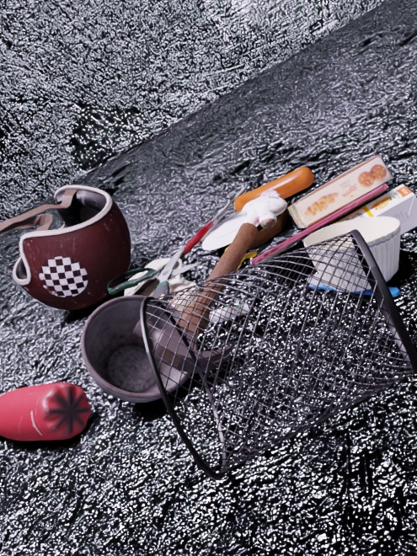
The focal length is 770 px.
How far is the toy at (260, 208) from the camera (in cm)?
126.0
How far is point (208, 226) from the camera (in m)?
1.367
